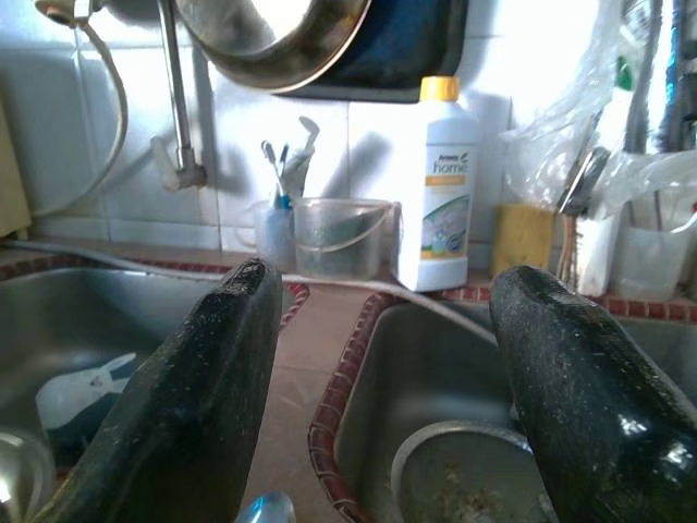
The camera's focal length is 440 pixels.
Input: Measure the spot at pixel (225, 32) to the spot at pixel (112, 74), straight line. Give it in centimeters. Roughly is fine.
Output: 17 centimeters
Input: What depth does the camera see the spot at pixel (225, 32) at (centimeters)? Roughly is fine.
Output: 48 centimeters
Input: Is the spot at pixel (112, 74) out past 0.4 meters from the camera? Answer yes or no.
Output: yes
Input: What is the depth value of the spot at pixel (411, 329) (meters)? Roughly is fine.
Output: 0.50 meters
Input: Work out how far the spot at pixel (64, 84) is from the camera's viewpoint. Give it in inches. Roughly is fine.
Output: 24 inches
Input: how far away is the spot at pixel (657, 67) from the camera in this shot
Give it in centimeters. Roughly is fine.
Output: 31 centimeters
